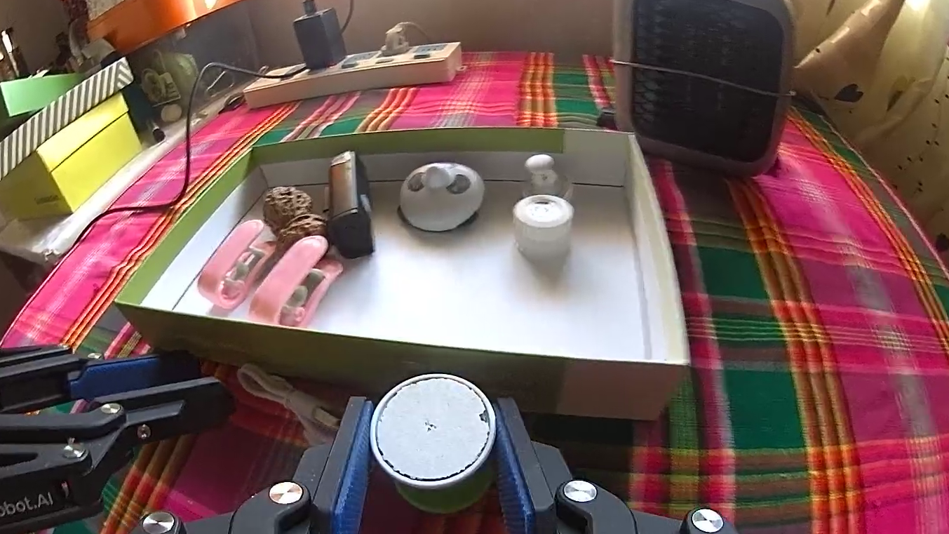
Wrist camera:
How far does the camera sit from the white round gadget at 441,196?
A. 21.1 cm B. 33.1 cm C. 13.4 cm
A

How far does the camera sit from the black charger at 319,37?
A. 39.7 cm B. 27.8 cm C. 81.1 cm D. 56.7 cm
A

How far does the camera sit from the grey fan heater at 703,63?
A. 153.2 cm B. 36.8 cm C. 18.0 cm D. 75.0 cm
C

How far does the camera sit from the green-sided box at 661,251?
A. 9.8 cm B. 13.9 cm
B

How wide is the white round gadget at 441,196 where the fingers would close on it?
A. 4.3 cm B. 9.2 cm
A

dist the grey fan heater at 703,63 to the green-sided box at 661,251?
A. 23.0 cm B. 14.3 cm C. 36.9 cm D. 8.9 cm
B

